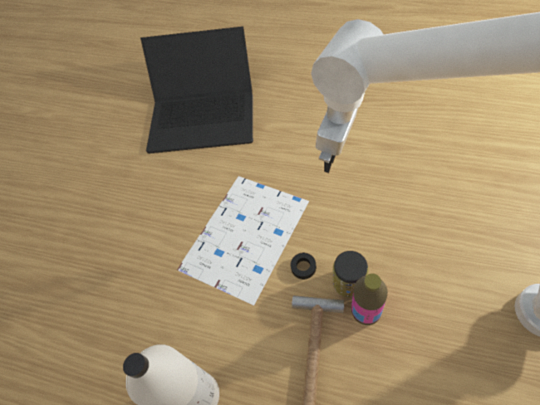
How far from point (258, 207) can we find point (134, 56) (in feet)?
2.650

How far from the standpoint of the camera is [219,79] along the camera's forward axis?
1254 millimetres

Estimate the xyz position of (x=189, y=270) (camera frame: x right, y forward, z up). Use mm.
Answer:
(-190, 971, -161)

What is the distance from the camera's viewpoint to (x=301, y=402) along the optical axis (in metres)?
0.788

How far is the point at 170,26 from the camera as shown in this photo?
1527mm

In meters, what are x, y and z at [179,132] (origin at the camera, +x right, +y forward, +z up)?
(-0.267, 1.206, 0.208)

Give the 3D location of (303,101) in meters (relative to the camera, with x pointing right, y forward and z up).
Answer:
(0.104, 1.229, 0.310)

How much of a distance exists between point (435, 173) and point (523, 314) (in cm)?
39.4

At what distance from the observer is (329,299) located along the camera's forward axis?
0.868 m

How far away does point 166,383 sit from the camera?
0.596m

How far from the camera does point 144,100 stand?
4.331ft

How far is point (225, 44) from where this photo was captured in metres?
1.213

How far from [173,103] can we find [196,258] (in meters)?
0.547

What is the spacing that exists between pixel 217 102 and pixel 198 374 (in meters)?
0.821

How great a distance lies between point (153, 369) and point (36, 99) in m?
1.166

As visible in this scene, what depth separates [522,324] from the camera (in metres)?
0.801

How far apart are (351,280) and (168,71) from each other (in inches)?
33.84

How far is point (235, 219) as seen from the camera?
1.031 metres
